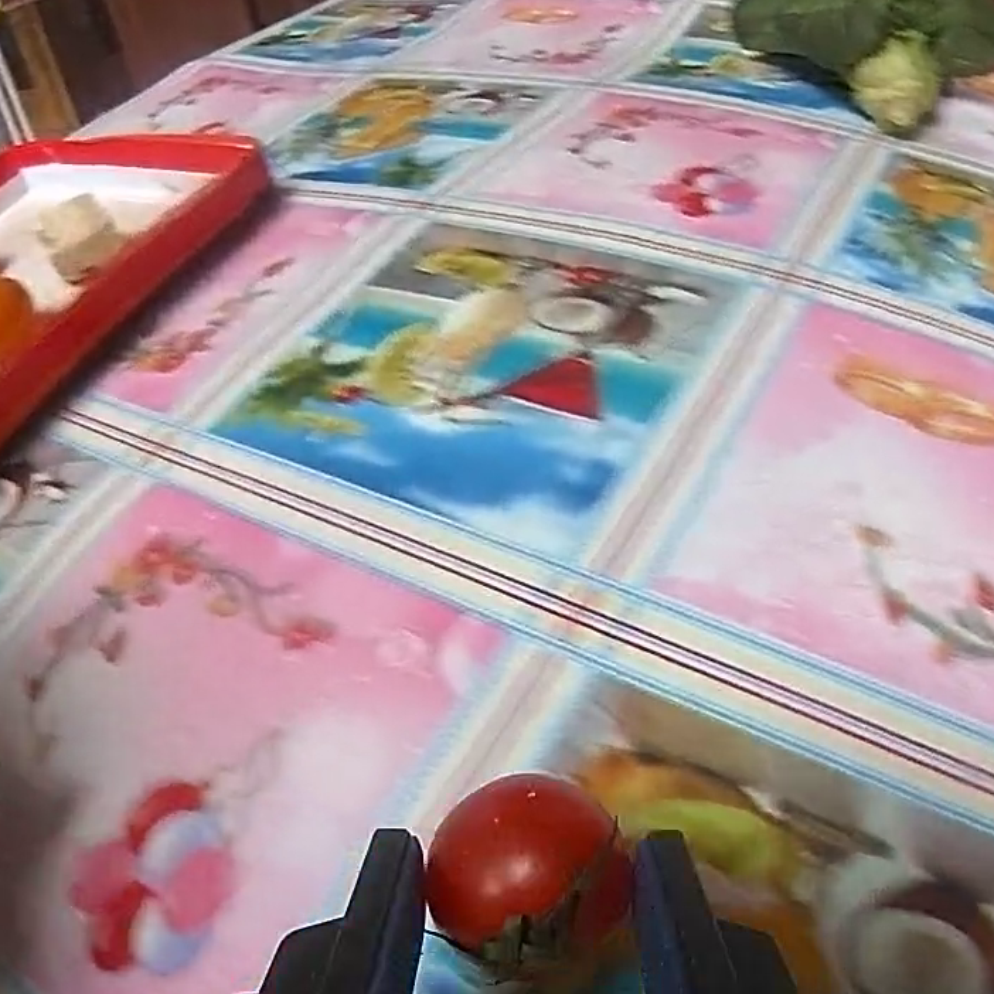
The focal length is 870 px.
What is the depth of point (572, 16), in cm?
44.0
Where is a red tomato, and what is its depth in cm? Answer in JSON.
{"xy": [527, 870], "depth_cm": 11.4}
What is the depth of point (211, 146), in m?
0.320
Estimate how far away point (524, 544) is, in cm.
20.5
